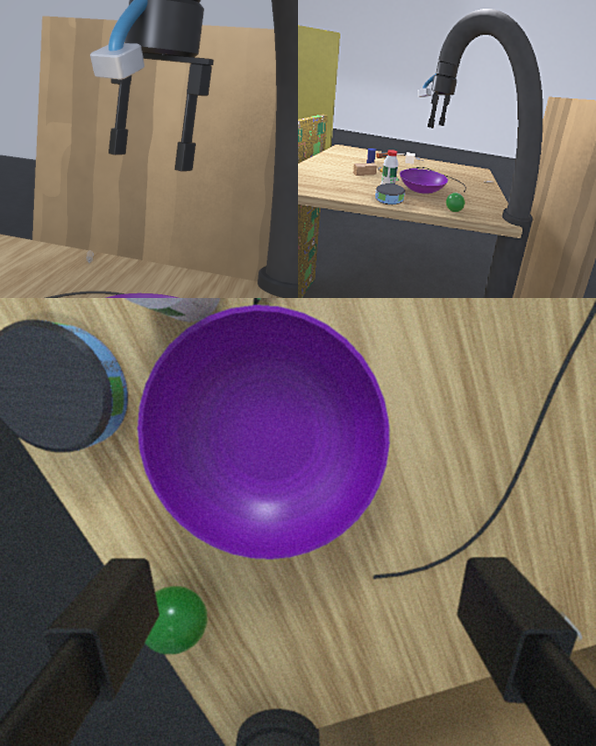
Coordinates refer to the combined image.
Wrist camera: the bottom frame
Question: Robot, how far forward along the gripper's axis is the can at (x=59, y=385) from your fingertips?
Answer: 18.4 centimeters.

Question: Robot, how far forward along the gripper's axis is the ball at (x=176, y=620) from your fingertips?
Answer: 16.3 centimeters.

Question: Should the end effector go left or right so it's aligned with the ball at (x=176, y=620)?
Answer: Left.

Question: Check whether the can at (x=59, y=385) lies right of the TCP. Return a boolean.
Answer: False

